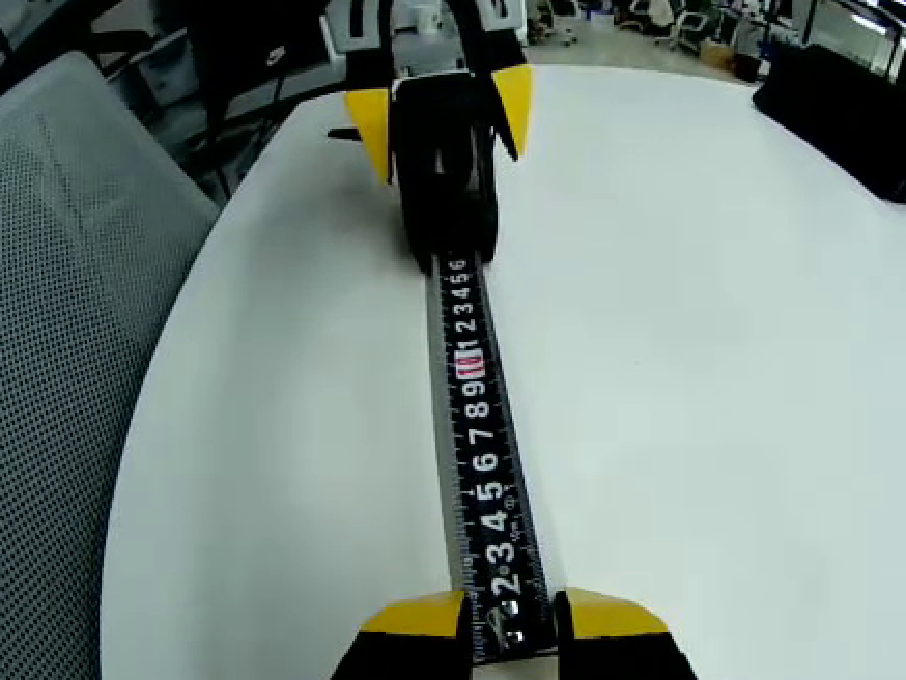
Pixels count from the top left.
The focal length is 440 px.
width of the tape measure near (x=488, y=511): 2.6cm.
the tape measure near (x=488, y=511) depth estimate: 13.4cm.
